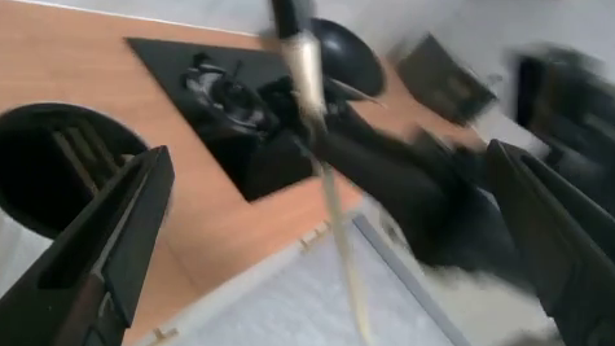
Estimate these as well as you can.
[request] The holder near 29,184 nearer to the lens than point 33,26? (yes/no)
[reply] Yes
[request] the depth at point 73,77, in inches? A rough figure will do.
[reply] 25in from the camera.
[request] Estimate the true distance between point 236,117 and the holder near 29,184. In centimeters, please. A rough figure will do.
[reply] They're about 60cm apart.
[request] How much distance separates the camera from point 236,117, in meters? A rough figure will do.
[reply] I'd say 0.87m.
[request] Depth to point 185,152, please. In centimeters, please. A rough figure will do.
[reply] Approximately 70cm.
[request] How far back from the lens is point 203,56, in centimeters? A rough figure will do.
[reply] 91cm or so.
